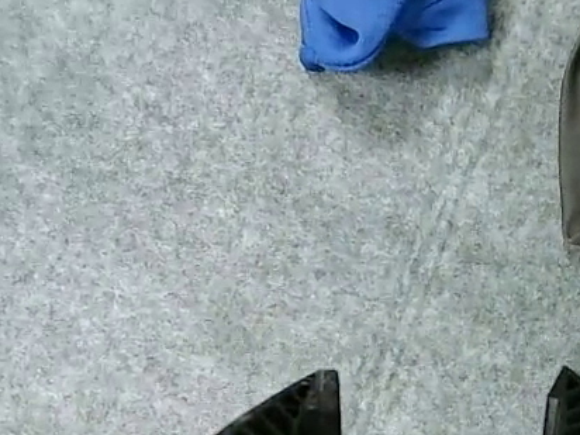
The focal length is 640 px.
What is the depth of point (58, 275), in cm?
29.4
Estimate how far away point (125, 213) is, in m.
0.285
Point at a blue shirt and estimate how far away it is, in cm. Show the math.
Location: (394, 2)
Edges: (300, 12), (487, 12)
Size in pixels = 487 − 300 = 187 px
True size ≈ 6.9 cm
Distance from the camera = focal length × true size ÷ size in pixels = 640 × 6.9 ÷ 187 = 23.6 cm
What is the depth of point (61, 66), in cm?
29.2
